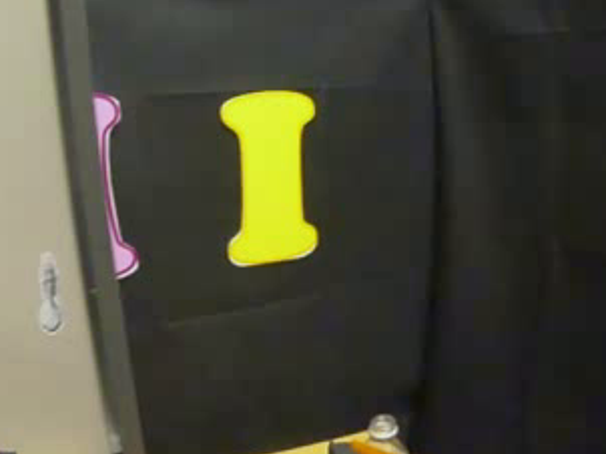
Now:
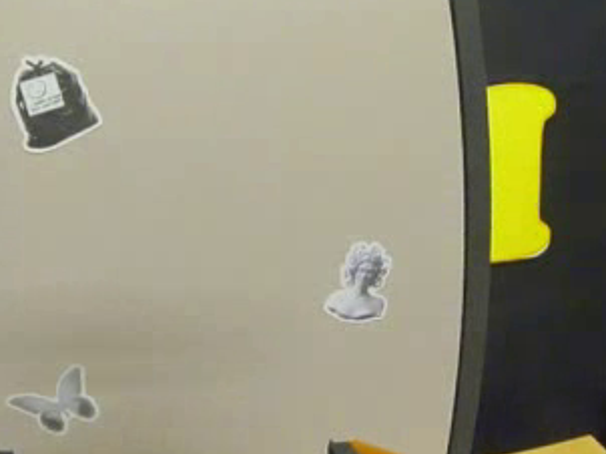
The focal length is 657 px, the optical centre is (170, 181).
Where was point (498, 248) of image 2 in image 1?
[254, 250]
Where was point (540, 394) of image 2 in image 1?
[314, 394]
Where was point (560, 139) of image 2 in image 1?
[322, 143]
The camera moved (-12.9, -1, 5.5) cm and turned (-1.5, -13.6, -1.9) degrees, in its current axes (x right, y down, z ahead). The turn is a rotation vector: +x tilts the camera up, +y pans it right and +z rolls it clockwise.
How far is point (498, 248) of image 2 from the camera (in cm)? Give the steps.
Match in image 1: (254, 250)
Lens distortion: too large to triangulate
Estimated depth ≈ 96.7 cm
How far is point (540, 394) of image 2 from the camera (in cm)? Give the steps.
Match in image 1: (314, 394)
Lens distortion: too large to triangulate
Estimated depth ≈ 101.2 cm
